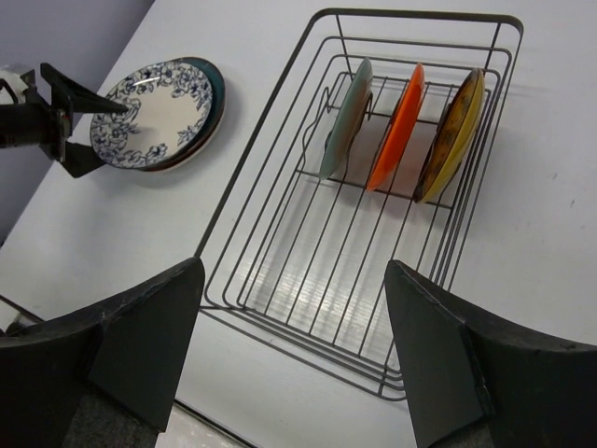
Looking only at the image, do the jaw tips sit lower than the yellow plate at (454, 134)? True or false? true
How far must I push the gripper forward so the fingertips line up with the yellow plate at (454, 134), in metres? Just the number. 0.215
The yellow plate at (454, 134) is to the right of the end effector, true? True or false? true
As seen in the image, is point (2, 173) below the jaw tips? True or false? false
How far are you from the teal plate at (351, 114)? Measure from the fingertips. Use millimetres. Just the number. 276
